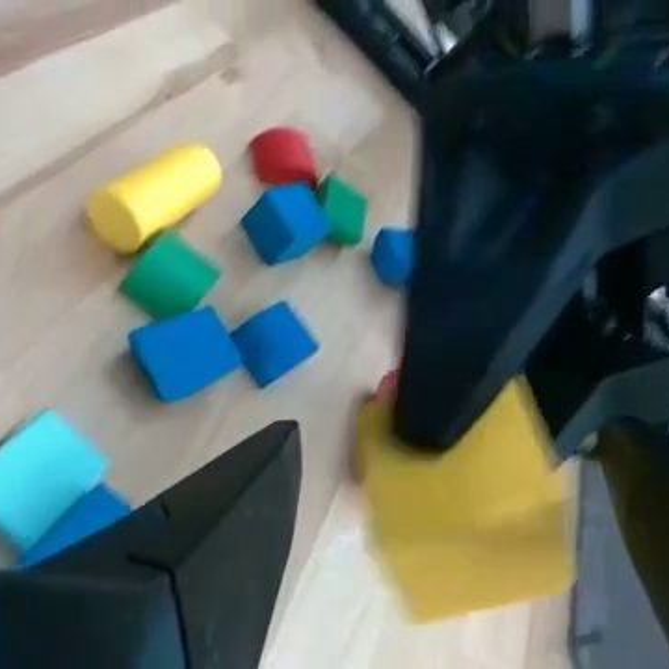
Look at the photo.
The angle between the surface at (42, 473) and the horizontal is 1 deg.
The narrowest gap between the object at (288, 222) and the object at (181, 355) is 6.7 cm.
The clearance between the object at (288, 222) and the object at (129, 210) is 2.5 cm.
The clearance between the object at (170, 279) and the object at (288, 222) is 4.9 cm.
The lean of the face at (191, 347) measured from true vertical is 86 deg.
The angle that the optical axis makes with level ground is 43 deg.
